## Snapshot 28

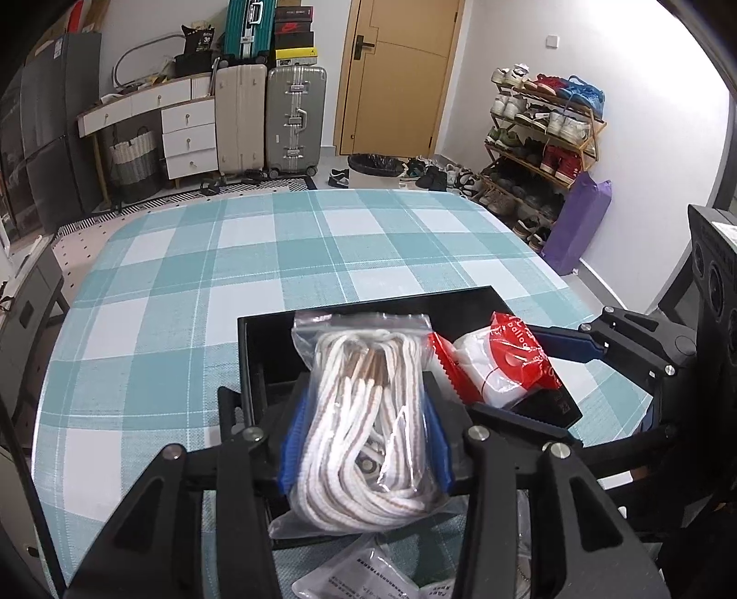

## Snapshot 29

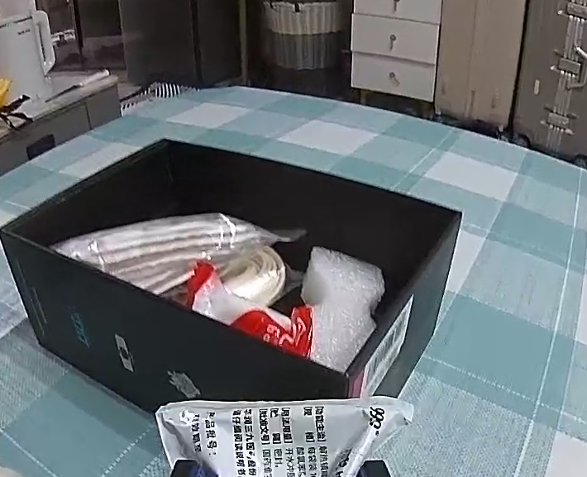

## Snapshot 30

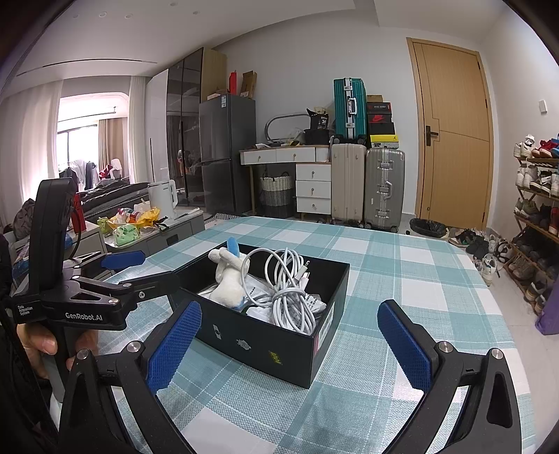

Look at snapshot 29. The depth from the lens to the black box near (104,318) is 0.19 m.
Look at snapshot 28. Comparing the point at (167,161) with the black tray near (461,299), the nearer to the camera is the black tray near (461,299).
